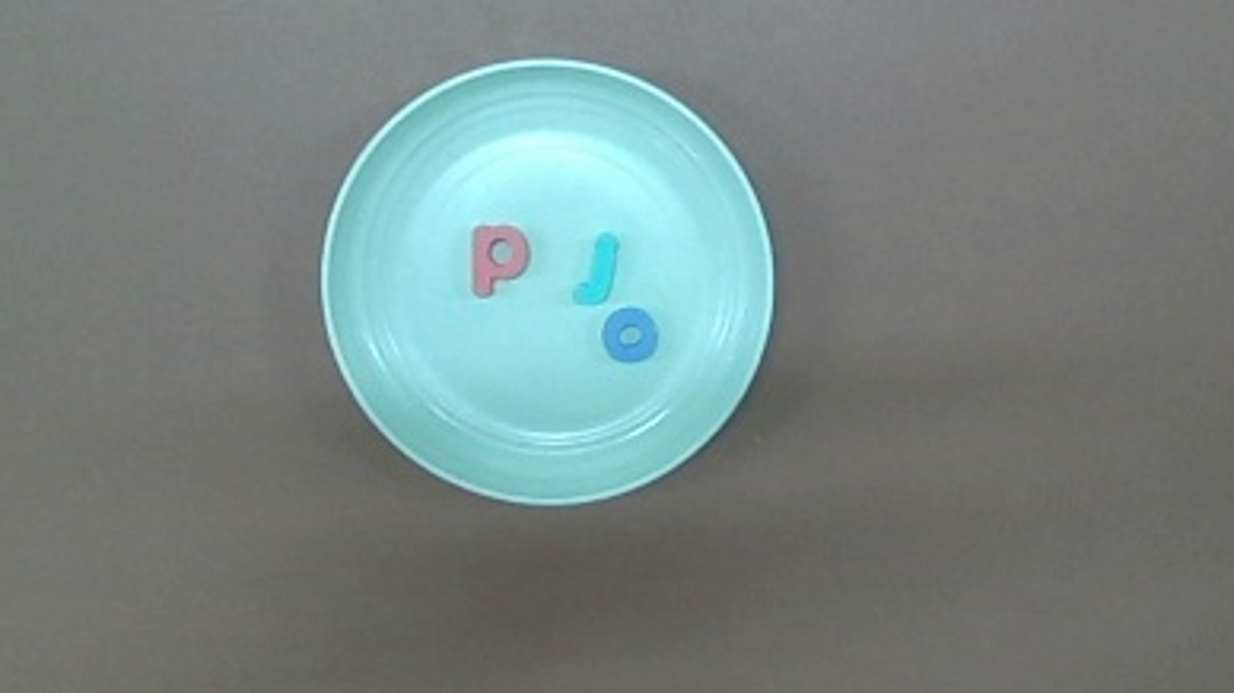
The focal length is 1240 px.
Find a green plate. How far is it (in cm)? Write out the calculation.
Pixel: (551, 249)
Edge pixels: (322, 282), (771, 282)
Span in pixels = 771 - 322 = 449 px
True span ~ 19.6 cm
Depth = focal length * true span / span in pixels = 1240 * 19.6 / 449 = 54.1 cm
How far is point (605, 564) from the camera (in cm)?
58.3
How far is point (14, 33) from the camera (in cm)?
54.3
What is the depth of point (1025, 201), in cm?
56.8
